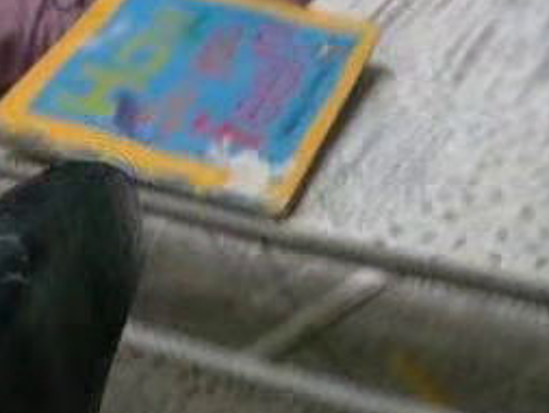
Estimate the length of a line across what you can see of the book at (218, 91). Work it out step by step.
Physical size ~ 18.3 cm
Edges: (50, 50), (335, 121)
Size in the image = sqrt((335 - 50)**2 + (121 - 50)**2) = 294 px
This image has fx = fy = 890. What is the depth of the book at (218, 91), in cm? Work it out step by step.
Depth = focal length * physical size / size in the image = 890 * 18.3 / 294 = 55.4 cm
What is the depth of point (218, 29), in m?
0.56
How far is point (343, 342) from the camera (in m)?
0.43
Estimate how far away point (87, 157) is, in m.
0.48
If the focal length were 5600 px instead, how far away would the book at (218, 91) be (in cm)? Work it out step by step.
Depth = focal length * physical size / size in the image = 5600 * 18.3 / 294 = 348.6 cm
